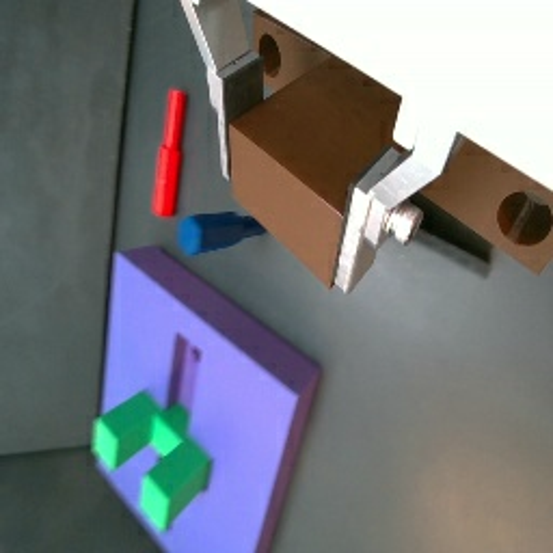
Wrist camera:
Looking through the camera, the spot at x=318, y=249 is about 131 millimetres away.
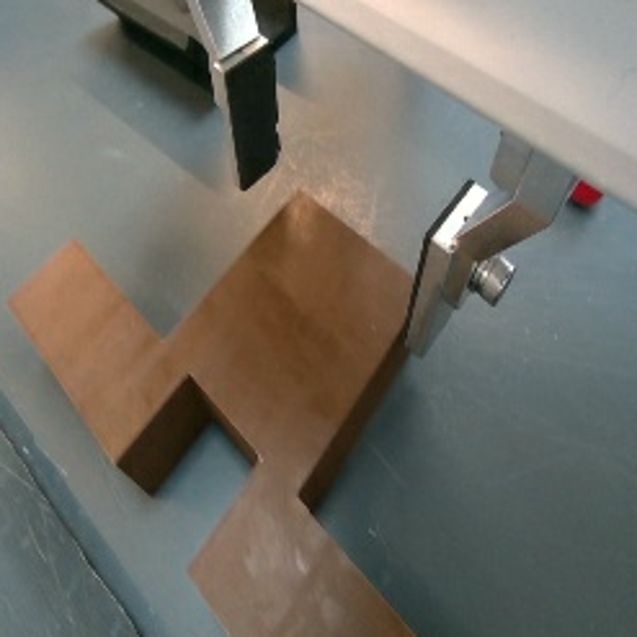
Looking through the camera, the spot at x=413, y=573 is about 131 millimetres away.
